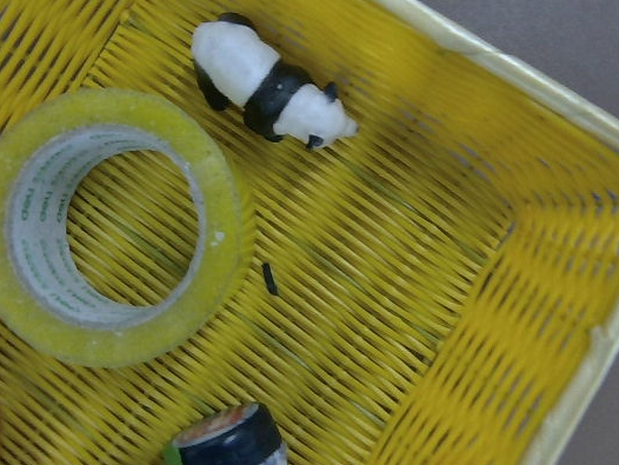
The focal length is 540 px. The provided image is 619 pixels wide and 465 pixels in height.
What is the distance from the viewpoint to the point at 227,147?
0.268 meters

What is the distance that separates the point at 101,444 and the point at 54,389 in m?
0.035

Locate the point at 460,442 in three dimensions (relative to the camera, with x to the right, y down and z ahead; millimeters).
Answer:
(62, 86, 226)

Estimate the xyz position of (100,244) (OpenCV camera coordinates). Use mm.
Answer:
(-103, 6, 267)

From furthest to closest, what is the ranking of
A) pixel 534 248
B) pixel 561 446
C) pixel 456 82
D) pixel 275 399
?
pixel 275 399 > pixel 534 248 > pixel 456 82 > pixel 561 446

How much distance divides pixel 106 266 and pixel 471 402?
0.181 metres

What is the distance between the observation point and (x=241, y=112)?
0.267 meters

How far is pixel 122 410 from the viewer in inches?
10.37

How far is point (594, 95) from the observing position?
27.1 centimetres

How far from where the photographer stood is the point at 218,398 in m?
0.264

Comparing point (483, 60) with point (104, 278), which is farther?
point (104, 278)

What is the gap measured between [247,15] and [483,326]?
18.4cm

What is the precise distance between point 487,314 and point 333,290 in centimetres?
7.2

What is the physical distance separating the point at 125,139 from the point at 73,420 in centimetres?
13.9

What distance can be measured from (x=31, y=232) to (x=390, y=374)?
0.574 ft

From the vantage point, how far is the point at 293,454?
0.262 meters

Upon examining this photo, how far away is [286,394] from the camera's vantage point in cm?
26.4

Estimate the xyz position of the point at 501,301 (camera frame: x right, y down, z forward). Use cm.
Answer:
(8.7, 3.1, 24.6)

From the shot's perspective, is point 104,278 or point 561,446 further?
point 104,278

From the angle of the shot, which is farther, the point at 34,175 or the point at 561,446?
the point at 34,175

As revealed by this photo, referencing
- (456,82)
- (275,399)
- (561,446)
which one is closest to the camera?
(561,446)

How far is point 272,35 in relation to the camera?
0.263 meters

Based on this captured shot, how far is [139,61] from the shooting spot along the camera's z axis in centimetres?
26.9
